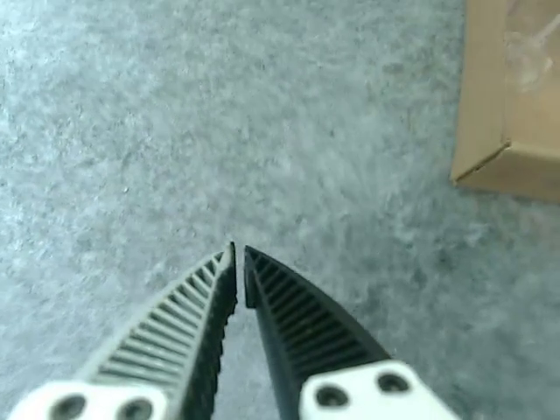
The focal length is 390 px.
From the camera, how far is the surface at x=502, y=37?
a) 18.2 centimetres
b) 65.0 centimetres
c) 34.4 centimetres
a
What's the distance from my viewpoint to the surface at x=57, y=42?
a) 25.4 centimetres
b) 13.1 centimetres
a
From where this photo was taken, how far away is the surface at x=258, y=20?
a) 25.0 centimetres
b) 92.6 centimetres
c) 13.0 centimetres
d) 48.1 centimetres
a
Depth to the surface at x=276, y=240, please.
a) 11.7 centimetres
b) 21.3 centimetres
b
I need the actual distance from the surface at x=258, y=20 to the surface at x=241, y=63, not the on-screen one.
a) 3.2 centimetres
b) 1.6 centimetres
a
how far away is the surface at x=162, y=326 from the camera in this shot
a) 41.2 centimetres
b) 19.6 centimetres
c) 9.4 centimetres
c
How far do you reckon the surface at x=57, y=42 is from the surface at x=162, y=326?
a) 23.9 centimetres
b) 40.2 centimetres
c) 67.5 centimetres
a
